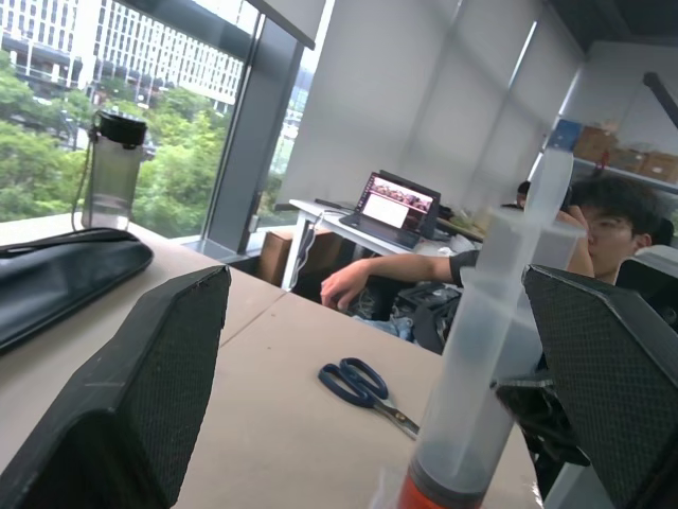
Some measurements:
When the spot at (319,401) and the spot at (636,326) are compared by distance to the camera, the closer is the spot at (636,326).
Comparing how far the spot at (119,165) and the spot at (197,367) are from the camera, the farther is the spot at (119,165).
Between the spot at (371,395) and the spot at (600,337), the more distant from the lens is the spot at (371,395).
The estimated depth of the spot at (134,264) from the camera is 56 cm.
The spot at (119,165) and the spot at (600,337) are 68 cm apart.
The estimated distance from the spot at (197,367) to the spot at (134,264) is 53 cm.
